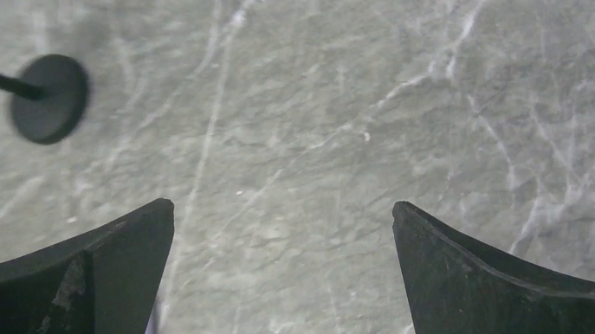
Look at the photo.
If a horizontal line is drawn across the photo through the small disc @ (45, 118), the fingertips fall below it.
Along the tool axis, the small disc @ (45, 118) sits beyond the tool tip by 22.5 centimetres.
